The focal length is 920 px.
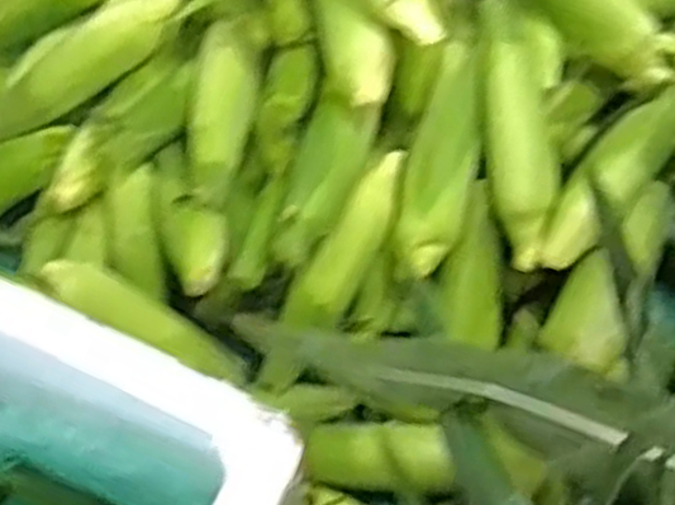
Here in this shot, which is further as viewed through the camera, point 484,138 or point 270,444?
point 484,138

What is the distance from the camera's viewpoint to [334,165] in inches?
31.89

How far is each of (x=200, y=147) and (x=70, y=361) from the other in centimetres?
32.4

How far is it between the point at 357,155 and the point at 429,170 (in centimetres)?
6.6

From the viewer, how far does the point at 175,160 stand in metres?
0.891

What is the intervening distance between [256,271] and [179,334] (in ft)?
0.301

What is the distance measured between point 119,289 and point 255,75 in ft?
0.779

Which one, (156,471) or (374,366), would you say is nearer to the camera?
(374,366)

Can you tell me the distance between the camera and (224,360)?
816 millimetres

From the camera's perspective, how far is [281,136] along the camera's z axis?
83.6 cm

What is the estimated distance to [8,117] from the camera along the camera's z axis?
2.996 feet

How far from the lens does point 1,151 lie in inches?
36.11

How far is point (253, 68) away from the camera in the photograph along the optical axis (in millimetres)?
865

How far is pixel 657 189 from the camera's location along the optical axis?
0.889 meters

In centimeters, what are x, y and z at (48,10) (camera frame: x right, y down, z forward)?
(-31.0, -25.9, 97.3)

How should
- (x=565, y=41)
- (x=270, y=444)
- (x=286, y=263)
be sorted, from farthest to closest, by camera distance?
(x=565, y=41), (x=286, y=263), (x=270, y=444)

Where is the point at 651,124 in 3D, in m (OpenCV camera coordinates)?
(0.273, -0.111, 0.839)

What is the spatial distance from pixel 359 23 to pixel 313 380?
1.046 feet

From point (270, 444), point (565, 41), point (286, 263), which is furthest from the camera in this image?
point (565, 41)

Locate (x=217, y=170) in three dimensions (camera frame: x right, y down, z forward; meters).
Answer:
(-0.113, -0.077, 0.855)

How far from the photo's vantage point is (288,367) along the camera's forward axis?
0.825m

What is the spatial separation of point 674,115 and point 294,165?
1.108ft
